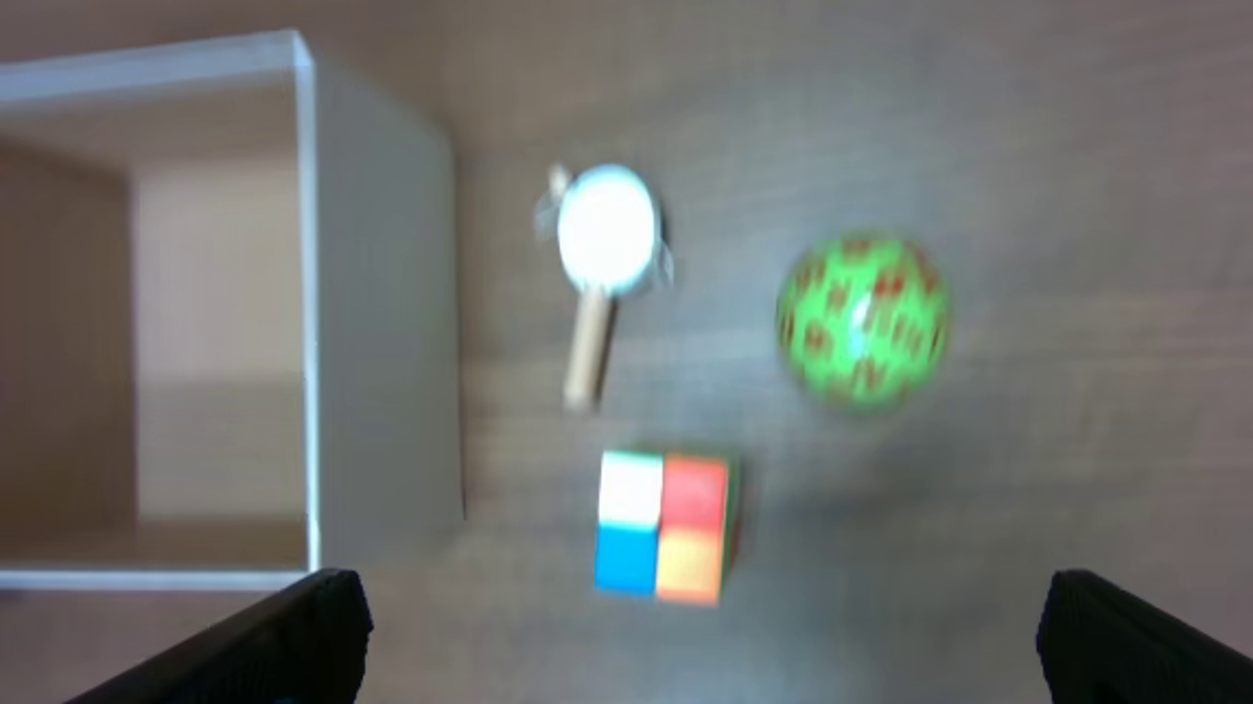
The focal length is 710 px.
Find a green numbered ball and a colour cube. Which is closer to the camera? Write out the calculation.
Green numbered ball: at (862, 302), depth ≈ 24.4 cm
Colour cube: at (668, 499), depth ≈ 27.0 cm
Compare the depths: 24.4 < 27.0
Closer: green numbered ball
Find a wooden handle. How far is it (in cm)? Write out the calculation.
Position in the image: (595, 302)
Edges: (578, 409), (598, 290)
Span in pixels = √((598 - 578)² + (409 - 290)²) = 121 px
Real span ≈ 5.3 cm
Distance = focal length × real span / span in pixels = 710 × 5.3 / 121 = 31.1 cm
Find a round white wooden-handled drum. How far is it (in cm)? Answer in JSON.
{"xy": [609, 221], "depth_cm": 31.5}
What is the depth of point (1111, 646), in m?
0.079
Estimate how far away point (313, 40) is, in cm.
36.0
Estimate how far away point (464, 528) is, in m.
0.337
